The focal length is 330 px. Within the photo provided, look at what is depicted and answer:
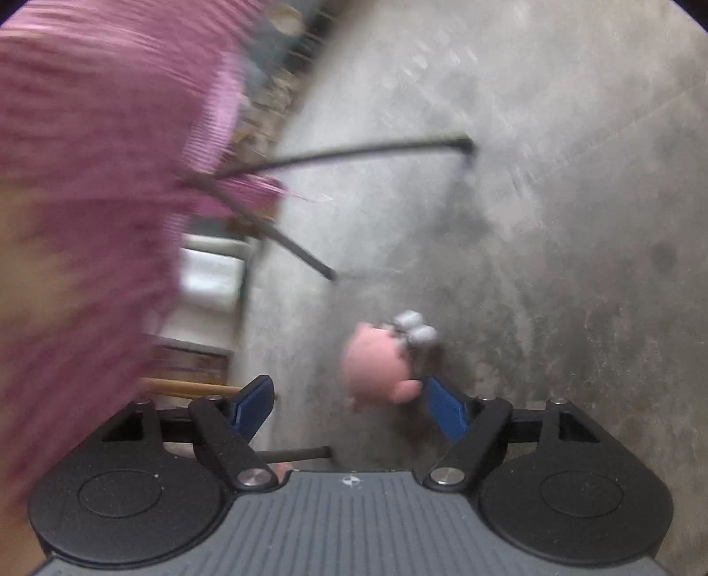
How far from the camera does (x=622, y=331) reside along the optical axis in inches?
6.15

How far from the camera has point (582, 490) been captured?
0.146ft

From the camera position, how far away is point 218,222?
1.37m

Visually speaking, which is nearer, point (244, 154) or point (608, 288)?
point (608, 288)

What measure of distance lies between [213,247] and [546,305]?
1.24 m

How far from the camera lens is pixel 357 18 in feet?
2.93

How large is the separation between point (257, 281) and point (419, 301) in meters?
0.83

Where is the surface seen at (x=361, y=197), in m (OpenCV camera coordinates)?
(0.015, -0.174, 0.529)

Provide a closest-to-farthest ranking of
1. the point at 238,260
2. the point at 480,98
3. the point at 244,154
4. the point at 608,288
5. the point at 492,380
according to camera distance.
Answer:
the point at 608,288 → the point at 492,380 → the point at 480,98 → the point at 238,260 → the point at 244,154

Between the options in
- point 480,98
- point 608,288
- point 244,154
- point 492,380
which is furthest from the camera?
point 244,154

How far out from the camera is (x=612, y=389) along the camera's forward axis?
154mm

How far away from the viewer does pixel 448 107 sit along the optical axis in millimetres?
361

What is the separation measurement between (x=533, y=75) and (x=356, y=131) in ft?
1.42

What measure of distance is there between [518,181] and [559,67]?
0.13 metres

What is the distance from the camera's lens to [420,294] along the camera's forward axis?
354mm

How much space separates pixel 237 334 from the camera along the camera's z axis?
3.953 feet

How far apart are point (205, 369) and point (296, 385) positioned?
0.95 m

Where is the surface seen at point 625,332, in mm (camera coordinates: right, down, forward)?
(169, 18, 155)

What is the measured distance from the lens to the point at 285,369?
67.4 centimetres

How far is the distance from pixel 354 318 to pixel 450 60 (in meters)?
0.41

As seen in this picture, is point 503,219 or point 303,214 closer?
point 503,219

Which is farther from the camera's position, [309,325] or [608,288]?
[309,325]

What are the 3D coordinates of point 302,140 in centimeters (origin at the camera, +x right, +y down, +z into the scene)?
(-17.0, -54.8, 102.0)
